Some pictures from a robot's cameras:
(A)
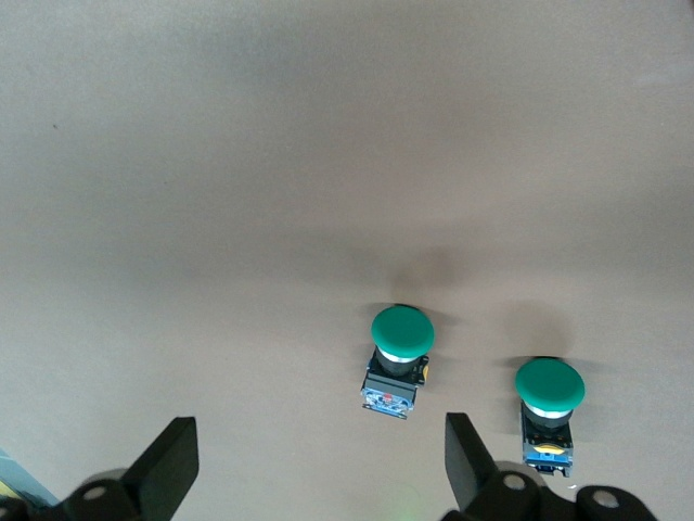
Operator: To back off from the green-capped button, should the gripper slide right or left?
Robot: Left
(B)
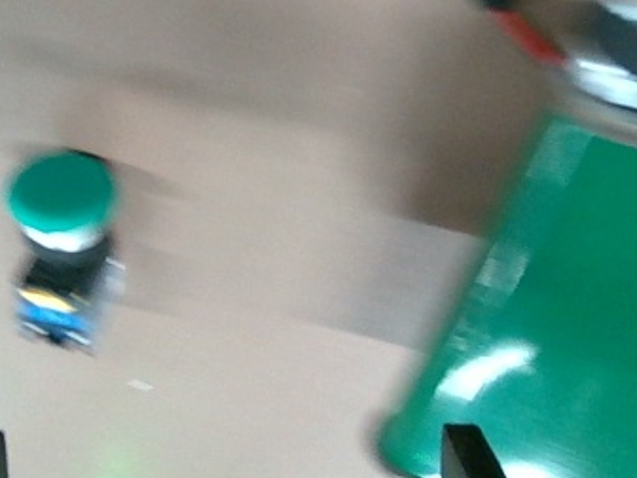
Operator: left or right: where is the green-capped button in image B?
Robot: Left
